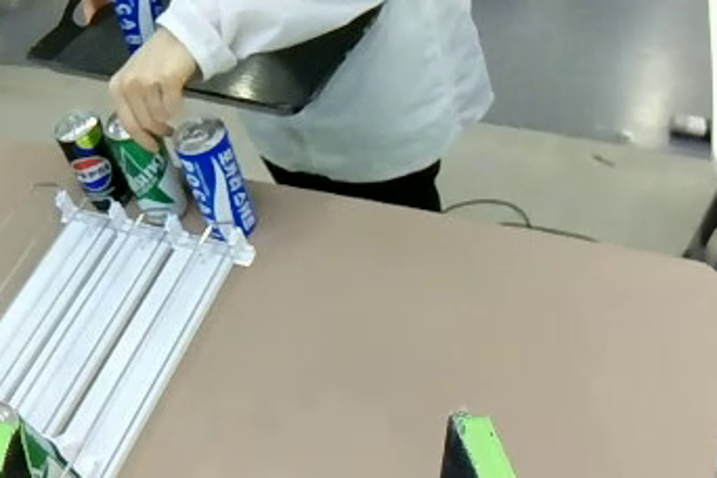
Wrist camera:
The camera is 58.0 cm above the table.
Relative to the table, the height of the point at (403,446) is 0.0 cm.
